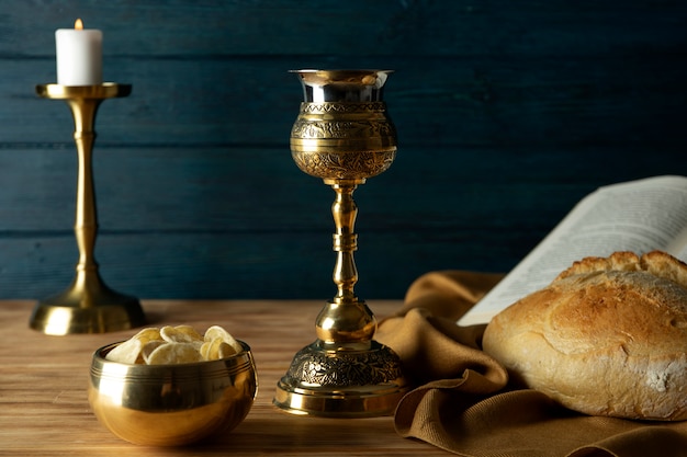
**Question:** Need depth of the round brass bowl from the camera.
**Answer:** 93.0 cm.

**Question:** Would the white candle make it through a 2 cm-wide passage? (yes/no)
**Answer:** No.

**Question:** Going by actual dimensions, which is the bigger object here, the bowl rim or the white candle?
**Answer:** The bowl rim.

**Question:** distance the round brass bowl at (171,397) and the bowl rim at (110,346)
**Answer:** 6.6 cm.

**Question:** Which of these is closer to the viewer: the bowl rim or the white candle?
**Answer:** The bowl rim.

